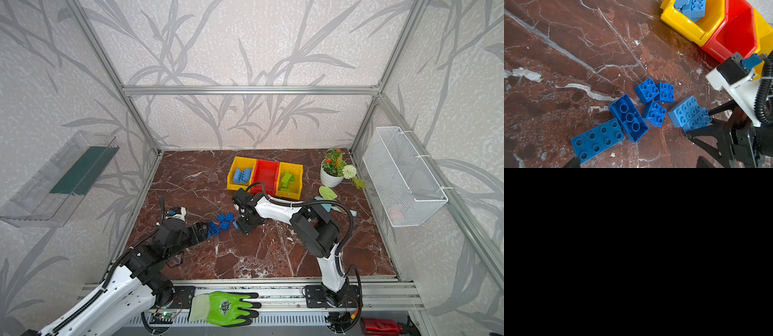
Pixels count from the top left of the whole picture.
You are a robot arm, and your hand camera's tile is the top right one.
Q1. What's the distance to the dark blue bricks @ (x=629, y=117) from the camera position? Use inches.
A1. 8.0 in

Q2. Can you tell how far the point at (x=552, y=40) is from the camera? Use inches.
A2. 7.9 in

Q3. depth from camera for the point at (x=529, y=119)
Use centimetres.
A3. 16.3 cm

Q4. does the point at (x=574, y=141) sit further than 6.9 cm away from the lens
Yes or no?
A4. yes

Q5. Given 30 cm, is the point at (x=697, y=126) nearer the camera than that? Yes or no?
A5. yes

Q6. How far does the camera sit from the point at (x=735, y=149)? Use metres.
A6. 0.177 m

